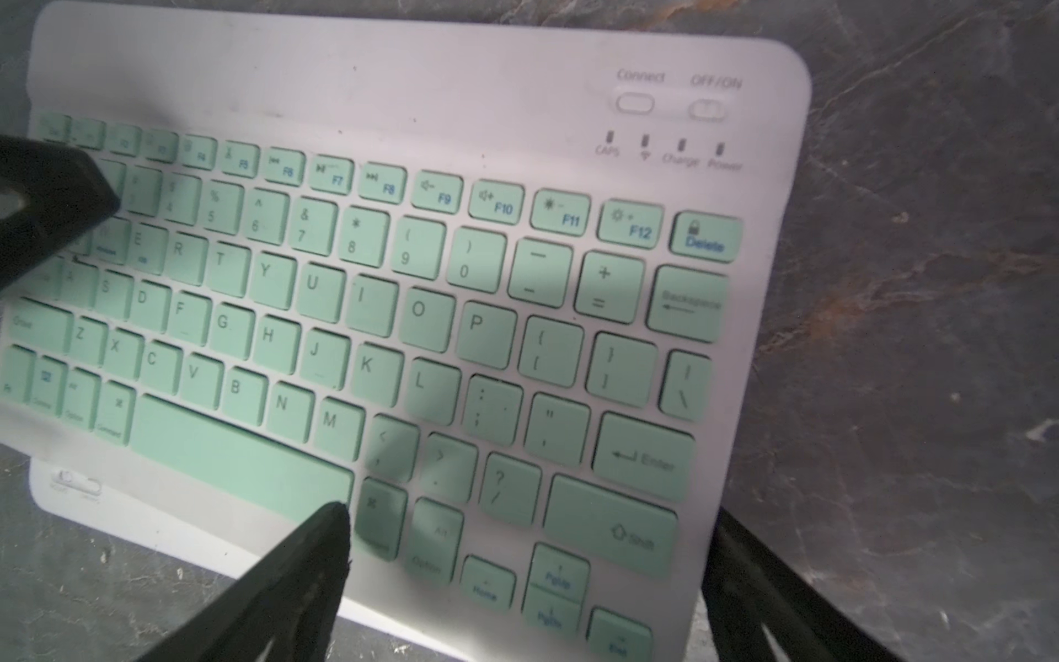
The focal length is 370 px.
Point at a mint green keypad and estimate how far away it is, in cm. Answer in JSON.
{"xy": [421, 235], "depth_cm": 10.3}
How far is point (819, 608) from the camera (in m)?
0.06
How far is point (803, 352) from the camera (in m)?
0.11
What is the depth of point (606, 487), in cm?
9.1
